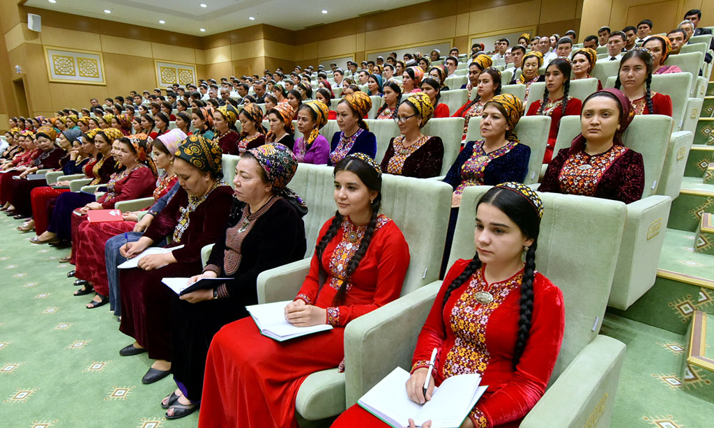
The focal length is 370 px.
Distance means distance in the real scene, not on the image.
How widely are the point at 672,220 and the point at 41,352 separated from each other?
374cm

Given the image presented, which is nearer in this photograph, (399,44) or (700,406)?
(700,406)

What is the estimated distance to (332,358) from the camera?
4.01 feet

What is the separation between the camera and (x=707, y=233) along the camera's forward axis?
6.09ft

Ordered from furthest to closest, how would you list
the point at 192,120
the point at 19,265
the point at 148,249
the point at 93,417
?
1. the point at 192,120
2. the point at 19,265
3. the point at 148,249
4. the point at 93,417

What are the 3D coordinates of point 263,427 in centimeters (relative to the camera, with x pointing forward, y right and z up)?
(112, -29, -66)

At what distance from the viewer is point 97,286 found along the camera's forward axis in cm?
250

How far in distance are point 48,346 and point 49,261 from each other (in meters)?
1.63

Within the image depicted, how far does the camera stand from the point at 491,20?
9727 mm

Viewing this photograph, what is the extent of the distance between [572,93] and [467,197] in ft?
7.38

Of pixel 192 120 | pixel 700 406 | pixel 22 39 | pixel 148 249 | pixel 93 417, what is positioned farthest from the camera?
pixel 22 39

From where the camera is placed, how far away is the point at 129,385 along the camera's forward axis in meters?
1.71

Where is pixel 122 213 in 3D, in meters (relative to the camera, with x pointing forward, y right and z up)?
(2.71, -1.73, 0.00)

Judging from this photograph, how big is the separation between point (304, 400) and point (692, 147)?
11.1 feet

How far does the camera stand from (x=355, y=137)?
2.79 metres

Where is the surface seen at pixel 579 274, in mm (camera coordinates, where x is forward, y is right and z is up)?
(1068, 647, -176)

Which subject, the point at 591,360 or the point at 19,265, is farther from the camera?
the point at 19,265

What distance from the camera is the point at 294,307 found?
1.24m

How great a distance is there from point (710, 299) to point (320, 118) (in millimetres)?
2577

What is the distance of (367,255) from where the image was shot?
1326 millimetres

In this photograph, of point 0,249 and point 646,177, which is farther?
point 0,249

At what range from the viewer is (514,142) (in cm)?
199

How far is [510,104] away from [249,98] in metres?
4.55
